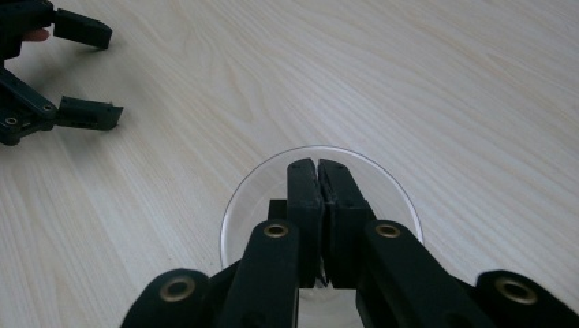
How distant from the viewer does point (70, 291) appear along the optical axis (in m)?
0.191

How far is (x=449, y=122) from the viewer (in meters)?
0.225

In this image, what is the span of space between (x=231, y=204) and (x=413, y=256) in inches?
6.29

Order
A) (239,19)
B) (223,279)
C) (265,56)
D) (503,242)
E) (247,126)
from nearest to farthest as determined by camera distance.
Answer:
(223,279)
(503,242)
(247,126)
(265,56)
(239,19)

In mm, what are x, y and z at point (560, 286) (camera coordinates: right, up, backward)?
(161, -73, -175)

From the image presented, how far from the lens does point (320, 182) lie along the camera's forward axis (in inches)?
4.15

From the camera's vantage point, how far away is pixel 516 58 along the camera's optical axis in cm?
24.7

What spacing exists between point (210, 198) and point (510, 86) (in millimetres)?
249

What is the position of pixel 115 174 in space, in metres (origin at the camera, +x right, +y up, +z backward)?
(-0.132, -0.008, -0.224)

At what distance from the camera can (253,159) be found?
223mm

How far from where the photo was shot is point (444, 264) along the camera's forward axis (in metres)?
0.184

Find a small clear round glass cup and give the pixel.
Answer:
(257,201)

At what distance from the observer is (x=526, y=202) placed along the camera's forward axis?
0.197 meters

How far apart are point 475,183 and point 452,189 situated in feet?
0.056

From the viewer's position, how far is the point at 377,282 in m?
0.064

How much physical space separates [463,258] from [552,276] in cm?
5.0

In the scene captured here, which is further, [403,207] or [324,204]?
[403,207]

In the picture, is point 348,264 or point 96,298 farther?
point 96,298
